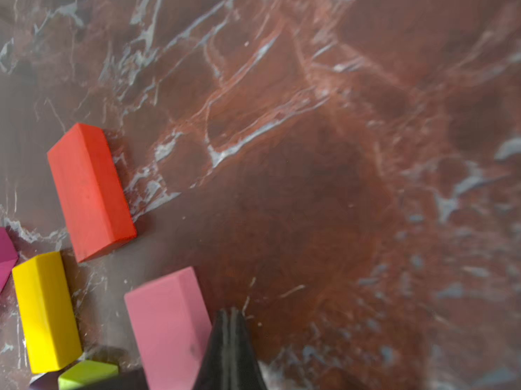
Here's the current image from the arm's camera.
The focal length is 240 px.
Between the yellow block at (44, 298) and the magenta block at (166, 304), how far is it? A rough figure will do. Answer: 3 inches.
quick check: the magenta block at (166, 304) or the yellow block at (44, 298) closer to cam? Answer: The magenta block.
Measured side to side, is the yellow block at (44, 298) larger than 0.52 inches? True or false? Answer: True.
